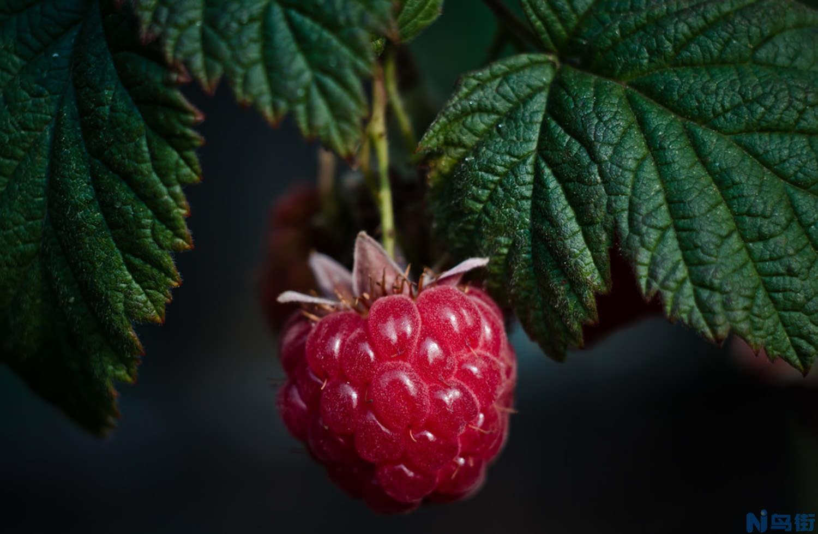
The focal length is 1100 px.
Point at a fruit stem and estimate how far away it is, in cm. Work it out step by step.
Location: (382, 160)
Endpoints: (376, 66), (390, 256)
Span in the image = √((390 − 376)² + (256 − 66)²) = 191 px
True span ≈ 1.7 cm
Distance = focal length × true span / span in the image = 1100 × 1.7 / 191 = 9.8 cm
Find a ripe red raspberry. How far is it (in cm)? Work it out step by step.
Location: (398, 381)
Endpoints: (327, 258), (452, 499)
Span in the image = √((452 − 327)² + (499 − 258)²) = 271 px
True span ≈ 2.2 cm
Distance = focal length × true span / span in the image = 1100 × 2.2 / 271 = 8.9 cm
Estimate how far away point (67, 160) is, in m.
0.09
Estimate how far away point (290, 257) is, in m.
0.12
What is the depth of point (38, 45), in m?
0.09
